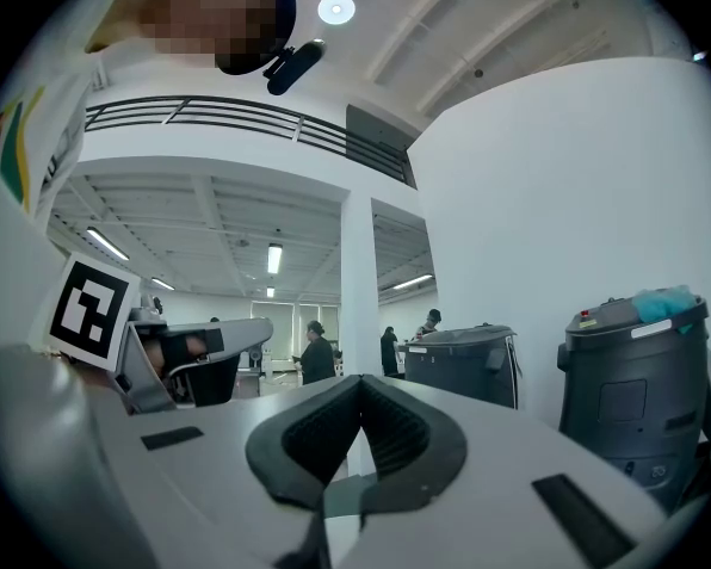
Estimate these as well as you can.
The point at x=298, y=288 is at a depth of 5.2 meters.
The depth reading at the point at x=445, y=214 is 1.7 meters.
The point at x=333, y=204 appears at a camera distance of 2.1 meters.
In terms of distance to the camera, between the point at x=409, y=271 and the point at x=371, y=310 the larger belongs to the point at x=409, y=271.
